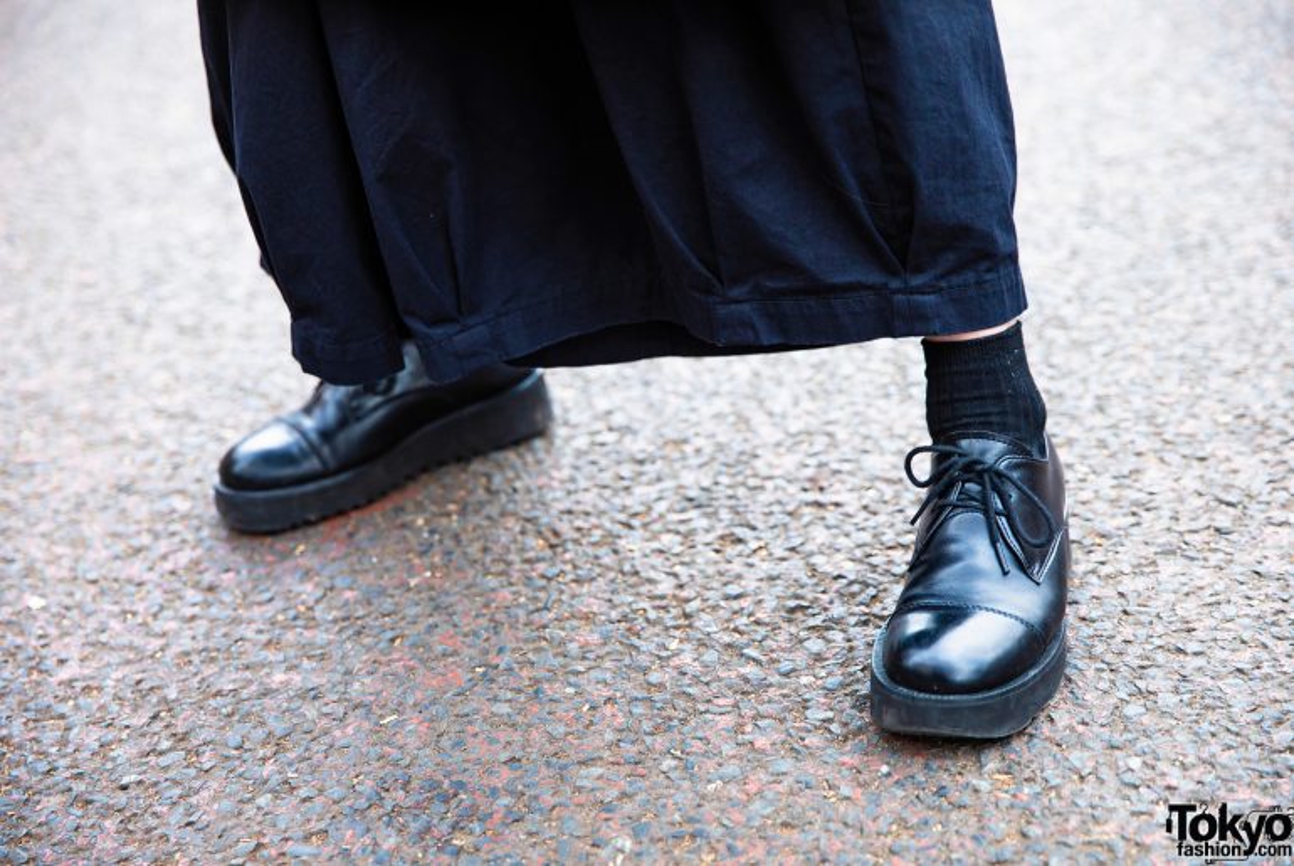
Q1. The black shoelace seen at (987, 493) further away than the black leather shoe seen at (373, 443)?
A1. No

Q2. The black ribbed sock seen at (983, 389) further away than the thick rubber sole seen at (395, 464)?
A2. No

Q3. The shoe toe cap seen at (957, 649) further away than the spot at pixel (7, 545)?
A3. No

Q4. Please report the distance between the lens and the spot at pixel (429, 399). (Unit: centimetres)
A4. 134.5

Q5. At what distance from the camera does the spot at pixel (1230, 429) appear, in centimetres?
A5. 127.2

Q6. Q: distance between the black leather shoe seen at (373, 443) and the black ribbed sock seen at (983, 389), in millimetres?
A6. 450

